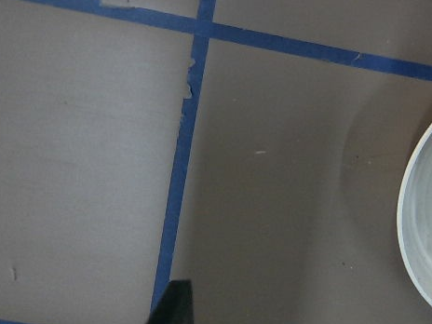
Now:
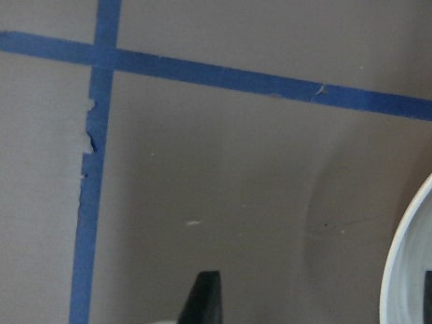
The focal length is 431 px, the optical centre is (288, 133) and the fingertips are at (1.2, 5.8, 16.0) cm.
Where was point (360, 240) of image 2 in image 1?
[382, 169]
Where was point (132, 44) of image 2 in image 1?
[224, 19]
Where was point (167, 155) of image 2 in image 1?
[243, 101]
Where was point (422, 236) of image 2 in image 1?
[427, 166]
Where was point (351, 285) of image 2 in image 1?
[374, 203]
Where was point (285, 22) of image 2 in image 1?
[334, 7]
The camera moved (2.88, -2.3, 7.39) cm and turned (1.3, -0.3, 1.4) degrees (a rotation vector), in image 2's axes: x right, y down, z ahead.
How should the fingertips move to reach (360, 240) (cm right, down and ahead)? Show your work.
In image 1: (382, 169)
Lens distortion: small
With the camera's turn undone = (382, 169) rotated by (-1.3, 0.3, -1.4) degrees = (386, 177)
Parallax in y = 177 − 240 = -63 px
Pixels from centre = 177 − 133 = 44 px
Depth = (focal length × move down − pixels from centre × move ahead) ÷ parallax = (431 × (-2.3) − 44 × 7.39) ÷ (-63) = (-991.3 − 325.16) ÷ (-63) = -1316.46 ÷ (-63) = 20.9 cm
Right of the camera = (x − centre x) × depth ÷ focal length = (360 − 288) × 20.9 ÷ 431 = 3.5 cm
Down from the camera = (y − centre y) × depth ÷ focal length = (240 − 133) × 20.9 ÷ 431 = 5.2 cm
Offset = (right, down, depth) − fingertips = (3.5, 5.2, 20.9) − (1.2, 5.8, 16.0) = (2.3, -0.6, 4.9) cm
Is that point where the fingertips would close? no
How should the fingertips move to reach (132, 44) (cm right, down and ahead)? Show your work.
In image 1: (224, 19)
Lens distortion: small
With the camera's turn undone = (224, 19) rotated by (-1.3, 0.3, -1.4) degrees = (224, 31)
Parallax in x = 224 − 132 = 92 px
Pixels from centre = 224 − 288 = -64 px
Depth = (focal length × move right − pixels from centre × move ahead) ÷ parallax = (431 × 2.88 − (-64) × 7.39) ÷ 92 = (1241.28 − (-472.96)) ÷ 92 = 1714.24 ÷ 92 = 18.6 cm
Right of the camera = (x − centre x) × depth ÷ focal length = (132 − 288) × 18.6 ÷ 431 = -6.7 cm
Down from the camera = (y − centre y) × depth ÷ focal length = (44 − 133) × 18.6 ÷ 431 = -3.8 cm
Offset = (right, down, depth) − fingertips = (-6.7, -3.8, 18.6) − (1.2, 5.8, 16.0) = (-7.9, -9.6, 2.6) cm
Is that point where the fingertips would close? no
